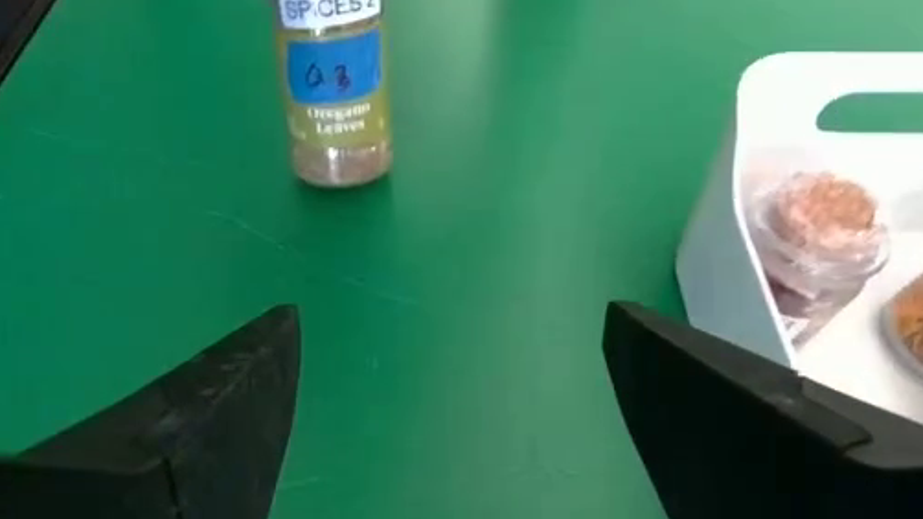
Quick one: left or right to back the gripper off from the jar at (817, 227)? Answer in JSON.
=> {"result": "left"}
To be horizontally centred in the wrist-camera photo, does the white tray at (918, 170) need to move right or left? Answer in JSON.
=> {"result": "left"}
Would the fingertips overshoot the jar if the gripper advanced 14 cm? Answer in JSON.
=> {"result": true}
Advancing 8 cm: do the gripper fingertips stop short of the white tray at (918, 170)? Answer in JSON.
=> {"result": true}
